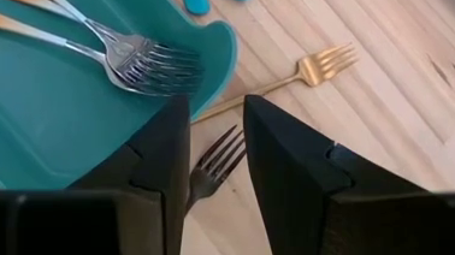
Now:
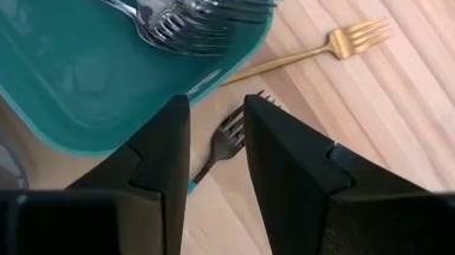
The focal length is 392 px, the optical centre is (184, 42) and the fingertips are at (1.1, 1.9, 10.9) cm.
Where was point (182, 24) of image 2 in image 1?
[150, 65]
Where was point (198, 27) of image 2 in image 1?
[165, 67]
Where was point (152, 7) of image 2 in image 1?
[120, 51]
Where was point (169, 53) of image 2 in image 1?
[140, 95]
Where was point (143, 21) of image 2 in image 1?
[113, 65]
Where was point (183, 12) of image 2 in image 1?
[150, 54]
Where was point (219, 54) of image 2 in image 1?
[189, 93]
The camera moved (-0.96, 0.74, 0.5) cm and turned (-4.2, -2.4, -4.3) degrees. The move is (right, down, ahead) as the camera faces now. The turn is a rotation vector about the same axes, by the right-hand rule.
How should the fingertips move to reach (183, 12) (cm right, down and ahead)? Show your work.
Match in image 1: (150, 54)
Lens distortion: small
Corrected for the turn = (150, 54) rotated by (4.2, 2.4, 4.3) degrees = (167, 23)
Shift in x = 167 - 183 = -16 px
Pixels from centre = 167 - 184 = -17 px
Depth = (focal length * move right - pixels from centre * move ahead) / shift = (392 * (-0.96) - (-17) * 0.5) / (-16) = (-376.32 - (-8.5)) / (-16) = -367.82 / (-16) = 23.0 cm
Right of the camera = (x - centre x) * depth / focal length = (183 - 184) * 23.0 / 392 = -0.1 cm
Down from the camera = (y - centre y) * depth / focal length = (12 - 42) * 23.0 / 392 = -1.8 cm
From the fingertips = (right, down, depth) - fingertips = (-0.1, -1.8, 23.0) - (1.1, 1.9, 10.9) = (-1.2, -3.7, 12.1) cm
If I closed now, would that point be between the fingertips? no
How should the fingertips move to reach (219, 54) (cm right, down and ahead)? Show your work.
Match in image 1: (189, 93)
Lens distortion: small
Corrected for the turn = (189, 93) rotated by (4.2, 2.4, 4.3) degrees = (203, 65)
Shift in x = 203 - 219 = -16 px
Pixels from centre = 203 - 184 = 19 px
Depth = (focal length * move right - pixels from centre * move ahead) / shift = (392 * (-0.96) - 19 * 0.5) / (-16) = (-376.32 - 9.5) / (-16) = -385.82 / (-16) = 24.1 cm
Right of the camera = (x - centre x) * depth / focal length = (219 - 184) * 24.1 / 392 = 2.2 cm
Down from the camera = (y - centre y) * depth / focal length = (54 - 42) * 24.1 / 392 = 0.7 cm
From the fingertips = (right, down, depth) - fingertips = (2.2, 0.7, 24.1) - (1.1, 1.9, 10.9) = (1.1, -1.2, 13.2) cm
If I closed now, would that point be between the fingertips? no
